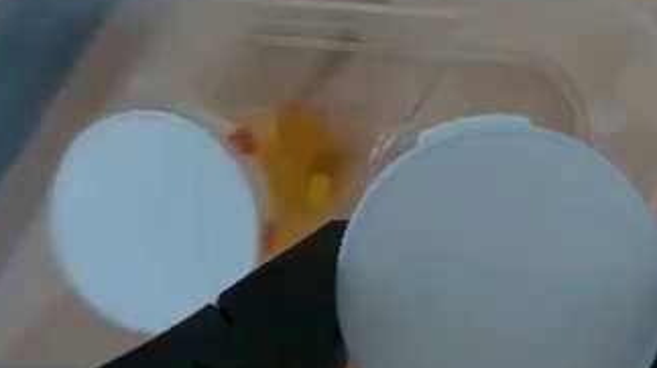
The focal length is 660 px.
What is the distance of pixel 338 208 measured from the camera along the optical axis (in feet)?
0.638

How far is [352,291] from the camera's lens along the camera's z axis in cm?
8.5

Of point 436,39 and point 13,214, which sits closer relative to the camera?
point 436,39

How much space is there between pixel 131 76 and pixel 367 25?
72 millimetres

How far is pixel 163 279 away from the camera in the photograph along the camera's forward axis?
133 millimetres

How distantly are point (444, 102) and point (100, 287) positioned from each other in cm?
9.7

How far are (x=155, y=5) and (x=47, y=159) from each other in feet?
0.194

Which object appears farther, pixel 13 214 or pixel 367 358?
pixel 13 214

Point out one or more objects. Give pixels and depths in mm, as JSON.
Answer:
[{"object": "white cap", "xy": [505, 305], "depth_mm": 81}]

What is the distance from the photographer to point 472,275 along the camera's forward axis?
0.268 feet

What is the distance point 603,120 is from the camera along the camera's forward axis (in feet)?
0.559

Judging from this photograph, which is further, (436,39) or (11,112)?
(11,112)

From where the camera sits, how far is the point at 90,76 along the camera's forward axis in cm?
20.6

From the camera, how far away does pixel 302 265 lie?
0.295 feet

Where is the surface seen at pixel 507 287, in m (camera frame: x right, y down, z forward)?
(0.023, 0.013, 0.081)

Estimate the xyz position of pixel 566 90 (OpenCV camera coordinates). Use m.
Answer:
(0.065, -0.025, 0.171)

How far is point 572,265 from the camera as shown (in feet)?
0.260
